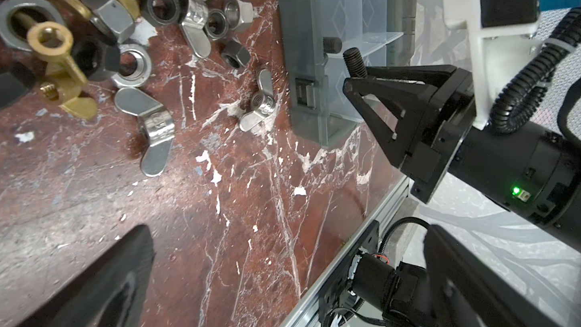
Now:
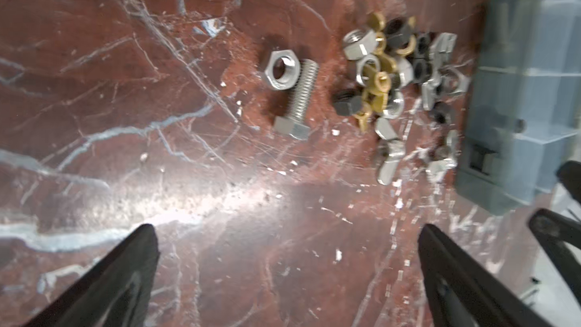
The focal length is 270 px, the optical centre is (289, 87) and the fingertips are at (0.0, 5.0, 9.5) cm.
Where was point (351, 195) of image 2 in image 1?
[117, 204]
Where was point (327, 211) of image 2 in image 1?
[71, 246]
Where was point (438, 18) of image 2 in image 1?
out of view
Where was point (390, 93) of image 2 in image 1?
[98, 53]
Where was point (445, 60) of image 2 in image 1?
out of view
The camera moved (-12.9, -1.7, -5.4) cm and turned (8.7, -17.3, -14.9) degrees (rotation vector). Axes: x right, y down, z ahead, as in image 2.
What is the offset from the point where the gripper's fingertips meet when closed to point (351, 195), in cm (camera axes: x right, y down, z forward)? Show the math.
Match in image 1: (117, 204)
Lens distortion: small
Corrected for the turn = (117, 204) rotated by (-8.7, 17.3, 14.9) degrees = (182, 199)
Disparity in x = 182 - 351 = -169 px
Pixels from centre = 182 - 289 = -107 px
Depth = (focal length × move right - pixels from centre × move ahead) / disparity = (270 × (-12.9) - (-107) × (-5.4)) / (-169) = (-3483 - 577.8) / (-169) = -4060.8 / (-169) = 24.0 cm
Right of the camera ≈ 5.5 cm
Down from the camera ≈ 9.0 cm
From the fingertips = (right, down, depth) - fingertips = (5.5, 9.0, 24.0) - (0.0, 5.0, 9.5) = (5.5, 4.0, 14.5) cm
Would closing now pinch that exact spot? no
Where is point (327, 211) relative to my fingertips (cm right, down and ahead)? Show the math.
Match in image 1: (71, 246)
Lens distortion: small
Corrected for the turn = (71, 246) rotated by (-8.7, 17.3, 14.9) degrees = (138, 221)
Disparity in x = 138 - 327 = -189 px
Pixels from centre = 138 - 289 = -151 px
Depth = (focal length × move right - pixels from centre × move ahead) / disparity = (270 × (-12.9) - (-151) × (-5.4)) / (-189) = (-3483 - 815.4) / (-189) = -4298.4 / (-189) = 22.7 cm
Right of the camera ≈ 3.3 cm
Down from the camera ≈ 9.8 cm
From the fingertips = (right, down, depth) - fingertips = (3.3, 9.8, 22.7) - (0.0, 5.0, 9.5) = (3.3, 4.8, 13.2) cm
Would closing now pinch that exact spot? no
